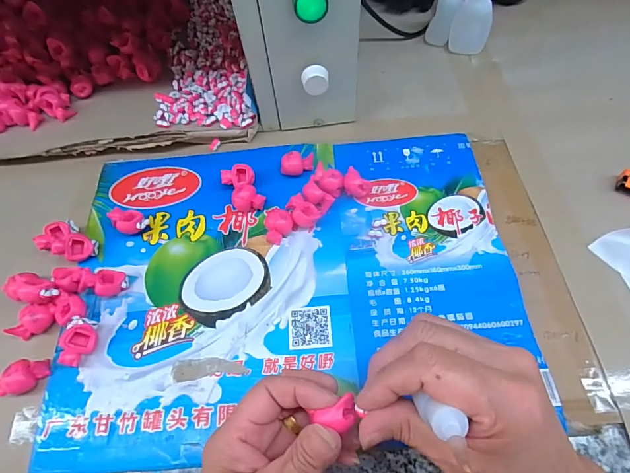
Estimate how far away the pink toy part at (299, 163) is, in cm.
39.1
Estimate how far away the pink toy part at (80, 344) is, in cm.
30.8
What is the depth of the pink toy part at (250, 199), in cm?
37.6
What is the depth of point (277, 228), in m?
0.35
